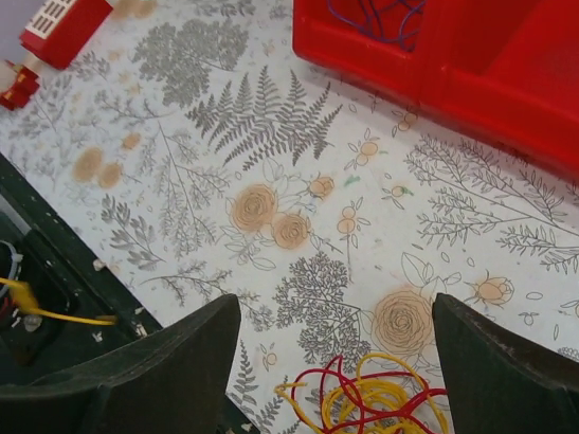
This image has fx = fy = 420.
[request] Estimate the straight-line distance from the gripper tips to the red tray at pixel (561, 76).
[reply] 22.7 centimetres.
